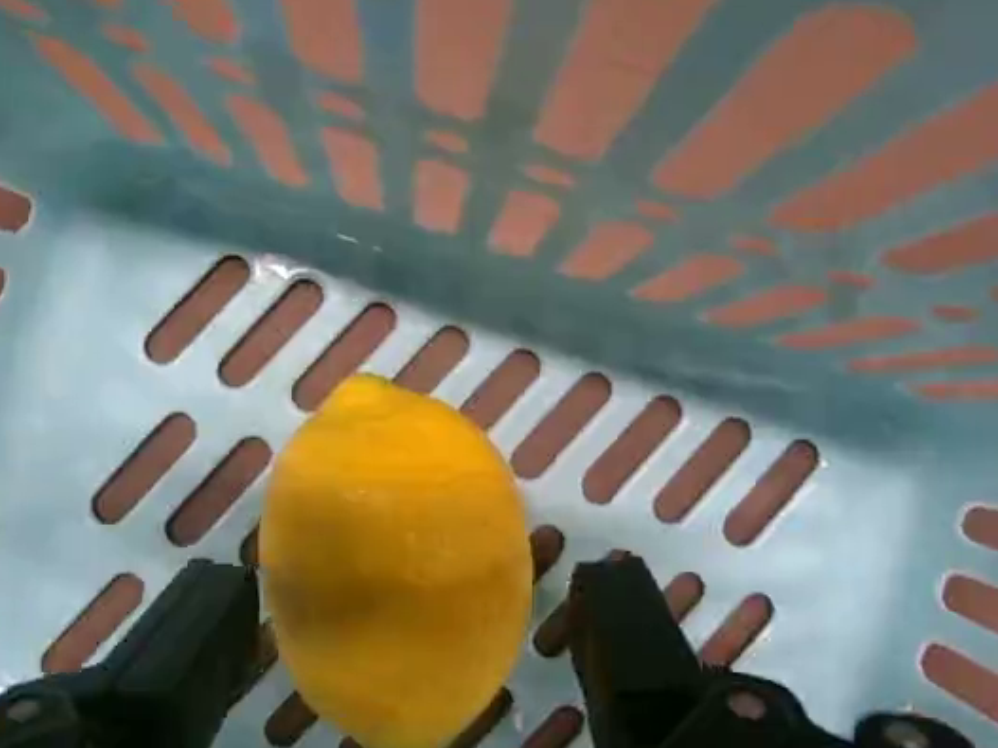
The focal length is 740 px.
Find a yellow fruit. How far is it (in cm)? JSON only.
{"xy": [394, 557], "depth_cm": 15.2}
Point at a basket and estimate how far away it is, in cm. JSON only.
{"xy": [673, 177], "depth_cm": 11.3}
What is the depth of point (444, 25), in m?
0.091
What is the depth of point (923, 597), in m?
0.201
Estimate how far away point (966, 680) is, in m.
0.182
